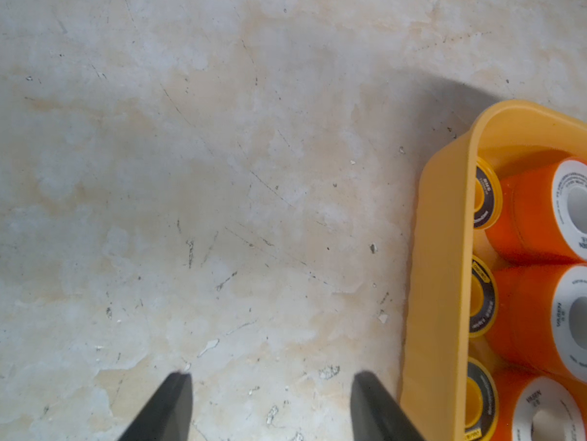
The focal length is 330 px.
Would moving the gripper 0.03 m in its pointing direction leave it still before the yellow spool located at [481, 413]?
yes
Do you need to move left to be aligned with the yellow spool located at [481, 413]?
no
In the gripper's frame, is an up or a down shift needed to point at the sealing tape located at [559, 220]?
down
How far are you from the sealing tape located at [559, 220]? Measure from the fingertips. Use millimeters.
approx 227 mm
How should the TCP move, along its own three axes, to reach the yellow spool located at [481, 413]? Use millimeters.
right by 131 mm, down by 120 mm, forward by 67 mm
